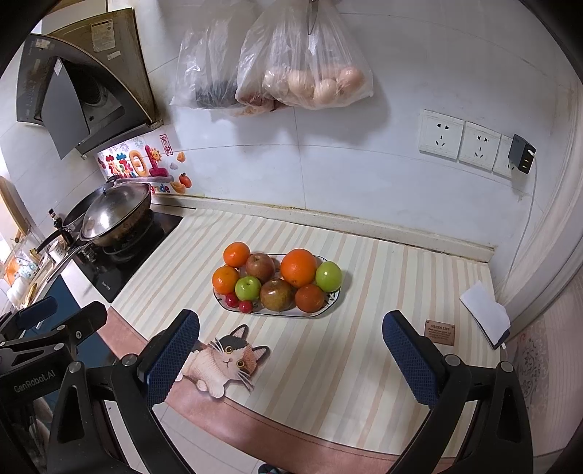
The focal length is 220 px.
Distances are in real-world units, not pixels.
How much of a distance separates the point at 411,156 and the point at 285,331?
0.434m

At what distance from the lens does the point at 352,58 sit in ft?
0.816

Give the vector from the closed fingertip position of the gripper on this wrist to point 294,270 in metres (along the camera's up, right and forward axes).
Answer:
(-0.007, 0.007, 0.302)

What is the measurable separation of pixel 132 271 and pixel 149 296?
6.04 inches

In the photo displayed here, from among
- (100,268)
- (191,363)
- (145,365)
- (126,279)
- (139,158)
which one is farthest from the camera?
(139,158)

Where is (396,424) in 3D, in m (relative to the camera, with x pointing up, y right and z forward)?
(-0.292, 0.176, 0.256)

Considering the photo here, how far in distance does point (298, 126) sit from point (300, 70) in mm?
163

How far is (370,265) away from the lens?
50.4 cm

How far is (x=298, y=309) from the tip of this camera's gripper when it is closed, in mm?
318

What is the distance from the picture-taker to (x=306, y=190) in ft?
1.842

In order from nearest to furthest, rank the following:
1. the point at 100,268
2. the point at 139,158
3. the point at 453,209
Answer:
the point at 453,209 < the point at 100,268 < the point at 139,158

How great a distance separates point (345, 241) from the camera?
1.867ft

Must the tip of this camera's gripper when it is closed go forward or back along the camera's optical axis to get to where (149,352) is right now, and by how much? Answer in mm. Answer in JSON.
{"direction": "back", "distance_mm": 56}

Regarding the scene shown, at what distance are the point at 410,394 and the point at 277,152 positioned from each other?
0.584m

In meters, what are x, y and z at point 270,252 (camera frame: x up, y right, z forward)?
(-0.011, -0.050, 0.574)

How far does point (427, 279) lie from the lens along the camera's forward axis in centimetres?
44.9

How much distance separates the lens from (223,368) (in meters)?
0.370

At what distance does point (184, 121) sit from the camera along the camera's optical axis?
1.729 feet

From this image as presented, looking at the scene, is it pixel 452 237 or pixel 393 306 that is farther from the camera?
pixel 452 237

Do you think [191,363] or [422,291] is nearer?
[191,363]

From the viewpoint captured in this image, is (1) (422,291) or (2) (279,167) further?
(2) (279,167)

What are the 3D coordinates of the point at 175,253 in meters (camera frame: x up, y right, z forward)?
(-0.017, -0.344, 0.617)

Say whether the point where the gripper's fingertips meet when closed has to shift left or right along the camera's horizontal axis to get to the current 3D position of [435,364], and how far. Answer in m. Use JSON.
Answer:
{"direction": "right", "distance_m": 0.056}

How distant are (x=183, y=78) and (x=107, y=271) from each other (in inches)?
26.28

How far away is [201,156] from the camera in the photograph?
0.606 metres

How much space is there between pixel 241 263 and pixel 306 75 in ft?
1.290

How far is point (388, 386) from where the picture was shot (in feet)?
1.016
